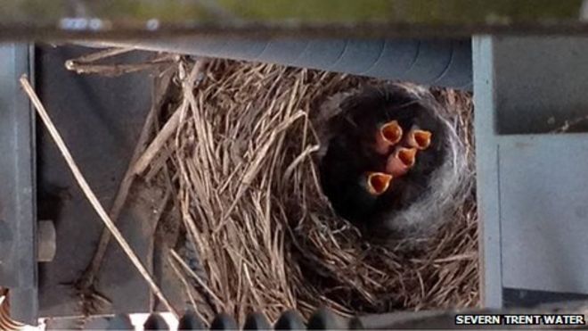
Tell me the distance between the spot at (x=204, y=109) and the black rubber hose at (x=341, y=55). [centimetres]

Estimated: 11.3 centimetres.

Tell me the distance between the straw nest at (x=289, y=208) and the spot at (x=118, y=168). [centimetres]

Estimated: 9.7 centimetres.

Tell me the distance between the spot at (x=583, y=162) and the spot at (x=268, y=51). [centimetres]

Estimated: 13.4 centimetres.

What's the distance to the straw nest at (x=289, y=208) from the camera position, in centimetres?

Looks like 71.8 centimetres.

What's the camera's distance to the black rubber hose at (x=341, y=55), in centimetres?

It's about 59.2 centimetres away.

